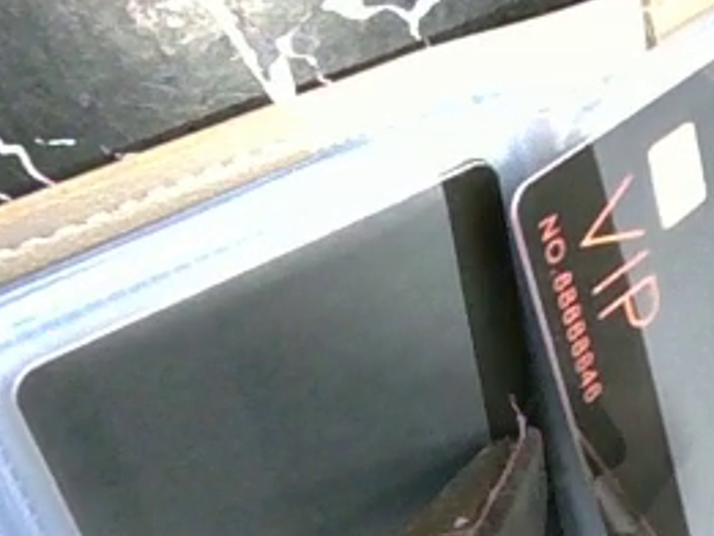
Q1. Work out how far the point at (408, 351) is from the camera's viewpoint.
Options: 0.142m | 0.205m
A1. 0.142m

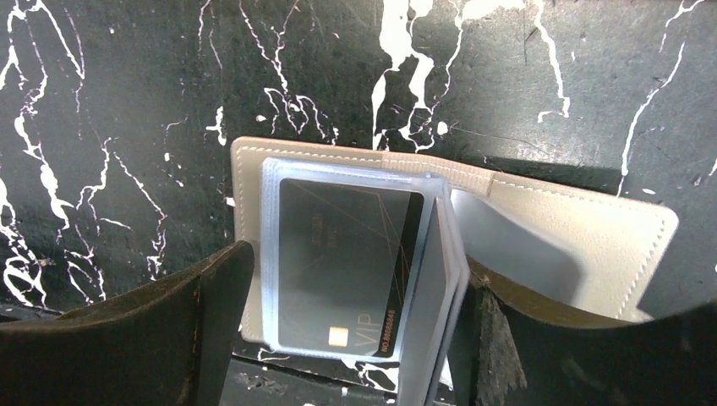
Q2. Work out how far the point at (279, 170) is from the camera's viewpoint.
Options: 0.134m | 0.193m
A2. 0.134m

